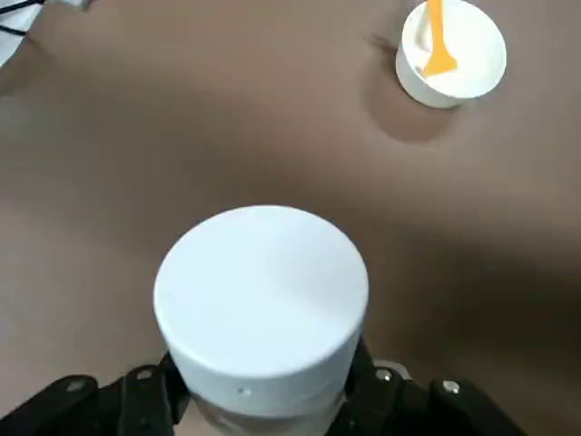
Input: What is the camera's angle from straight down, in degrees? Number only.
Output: 14
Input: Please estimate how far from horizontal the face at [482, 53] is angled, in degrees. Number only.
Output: 50
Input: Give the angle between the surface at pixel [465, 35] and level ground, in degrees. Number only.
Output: 42
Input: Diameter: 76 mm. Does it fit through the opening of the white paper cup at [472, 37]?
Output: yes
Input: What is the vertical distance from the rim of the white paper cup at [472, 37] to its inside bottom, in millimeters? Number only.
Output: 31
